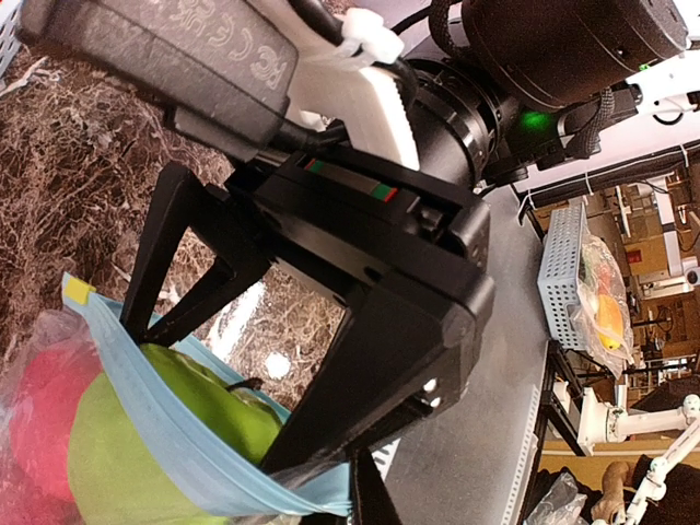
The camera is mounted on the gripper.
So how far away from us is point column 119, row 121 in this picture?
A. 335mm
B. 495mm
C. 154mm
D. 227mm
D
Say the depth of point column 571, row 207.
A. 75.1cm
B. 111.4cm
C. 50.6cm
A
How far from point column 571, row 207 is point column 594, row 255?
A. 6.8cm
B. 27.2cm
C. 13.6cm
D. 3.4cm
C
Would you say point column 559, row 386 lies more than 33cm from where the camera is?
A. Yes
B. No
A
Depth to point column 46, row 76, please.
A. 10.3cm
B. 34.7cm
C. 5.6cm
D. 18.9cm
D
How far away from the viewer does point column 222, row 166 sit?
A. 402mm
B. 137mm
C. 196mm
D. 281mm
D
